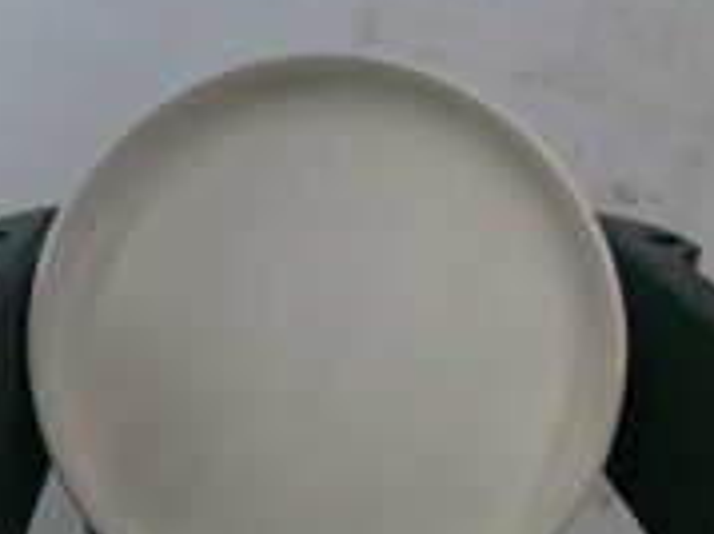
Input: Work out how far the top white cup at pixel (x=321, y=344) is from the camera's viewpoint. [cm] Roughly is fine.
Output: 9 cm or so.
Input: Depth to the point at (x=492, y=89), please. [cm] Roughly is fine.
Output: I'd estimate 30 cm.
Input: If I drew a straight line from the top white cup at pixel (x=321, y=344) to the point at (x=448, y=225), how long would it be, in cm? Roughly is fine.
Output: 2 cm or so.
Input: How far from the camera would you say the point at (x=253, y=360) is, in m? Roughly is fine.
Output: The depth is 0.09 m.
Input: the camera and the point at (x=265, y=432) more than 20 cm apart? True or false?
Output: false
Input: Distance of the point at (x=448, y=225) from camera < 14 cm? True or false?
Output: true
